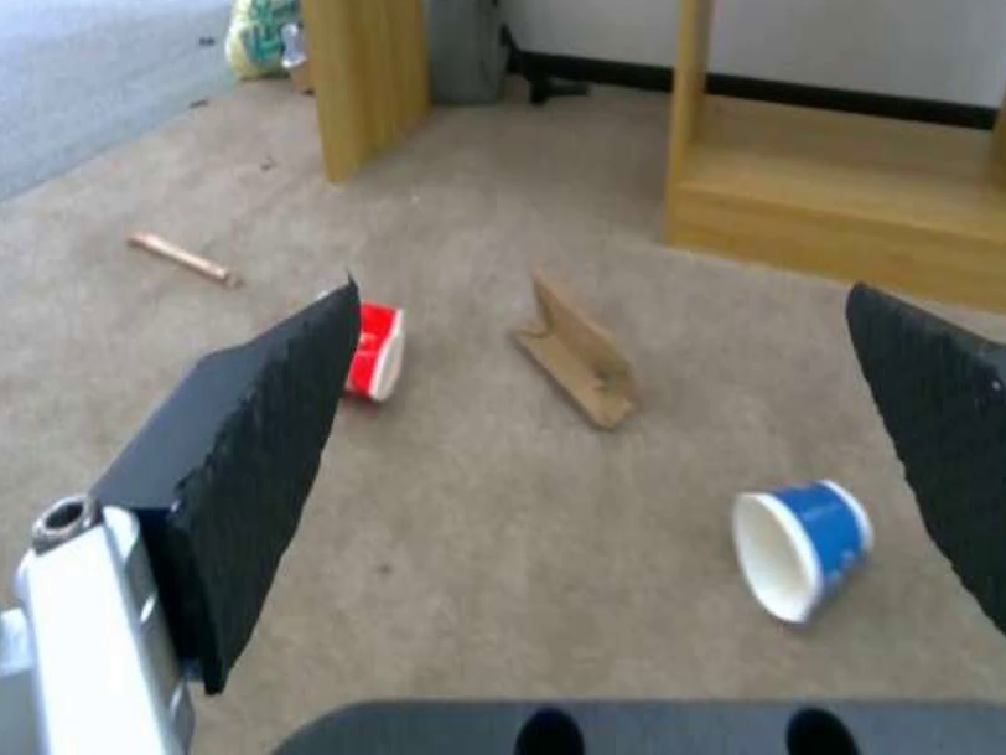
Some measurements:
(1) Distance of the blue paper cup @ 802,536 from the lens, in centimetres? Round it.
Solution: 53 centimetres
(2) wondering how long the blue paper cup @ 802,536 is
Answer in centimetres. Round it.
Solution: 13 centimetres
